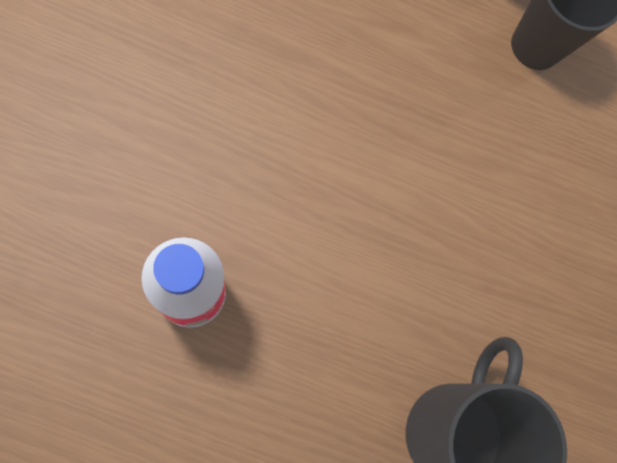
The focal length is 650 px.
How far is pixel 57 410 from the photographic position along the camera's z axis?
483mm

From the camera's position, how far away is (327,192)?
21.39 inches

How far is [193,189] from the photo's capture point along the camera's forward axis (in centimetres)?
53.1

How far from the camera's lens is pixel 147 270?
42.3 cm

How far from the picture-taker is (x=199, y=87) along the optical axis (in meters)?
0.552

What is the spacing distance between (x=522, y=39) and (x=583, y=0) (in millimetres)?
60

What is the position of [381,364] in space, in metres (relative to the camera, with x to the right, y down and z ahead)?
(0.058, 0.106, 0.516)

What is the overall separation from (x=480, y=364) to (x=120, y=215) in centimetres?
30.6

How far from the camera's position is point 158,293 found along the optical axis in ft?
1.361

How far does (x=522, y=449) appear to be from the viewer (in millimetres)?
467

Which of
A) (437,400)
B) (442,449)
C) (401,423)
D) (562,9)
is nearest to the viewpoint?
(442,449)

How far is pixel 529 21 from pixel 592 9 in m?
0.058

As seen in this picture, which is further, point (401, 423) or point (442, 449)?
point (401, 423)

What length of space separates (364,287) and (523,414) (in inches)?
6.08

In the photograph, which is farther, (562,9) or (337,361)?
(562,9)

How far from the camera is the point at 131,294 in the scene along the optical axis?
0.507 metres

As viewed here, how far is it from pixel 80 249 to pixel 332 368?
21.8cm

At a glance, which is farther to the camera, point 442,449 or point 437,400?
point 437,400

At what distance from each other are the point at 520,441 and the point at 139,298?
307 mm

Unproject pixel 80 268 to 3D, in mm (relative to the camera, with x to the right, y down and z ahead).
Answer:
(-177, 29, 508)

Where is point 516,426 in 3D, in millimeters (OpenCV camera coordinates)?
(155, 146, 477)

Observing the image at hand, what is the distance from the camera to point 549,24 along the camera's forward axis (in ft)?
1.705

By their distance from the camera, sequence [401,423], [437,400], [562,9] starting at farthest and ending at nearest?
[562,9], [401,423], [437,400]
